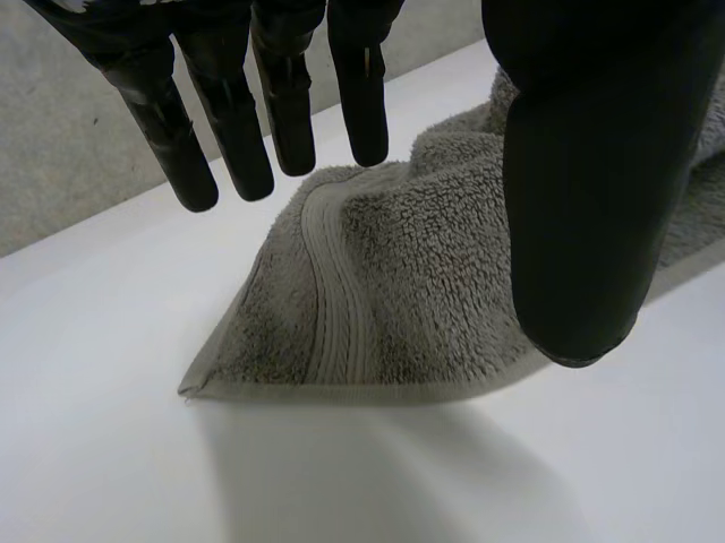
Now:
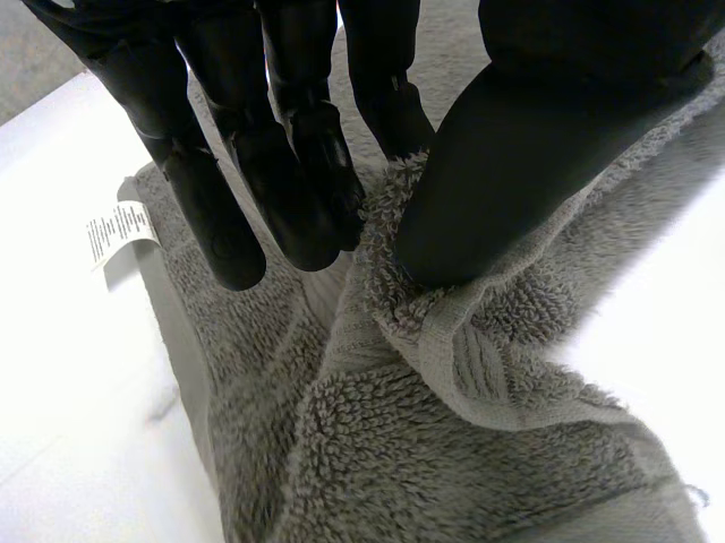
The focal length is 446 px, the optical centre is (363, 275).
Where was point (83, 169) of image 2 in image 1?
[80, 309]
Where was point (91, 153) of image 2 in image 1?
[95, 291]
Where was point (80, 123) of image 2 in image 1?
[99, 256]
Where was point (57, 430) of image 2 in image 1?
out of view
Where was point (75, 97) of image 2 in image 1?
[105, 227]
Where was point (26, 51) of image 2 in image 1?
[74, 181]
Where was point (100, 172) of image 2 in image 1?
[95, 317]
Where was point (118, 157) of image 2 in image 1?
[120, 302]
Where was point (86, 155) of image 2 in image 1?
[90, 293]
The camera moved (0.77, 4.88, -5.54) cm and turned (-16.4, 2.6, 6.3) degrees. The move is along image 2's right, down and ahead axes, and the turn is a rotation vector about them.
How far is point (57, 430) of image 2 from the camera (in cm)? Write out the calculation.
Same point in image 1: out of view, so can't triangulate
Depth ≈ 21.1 cm
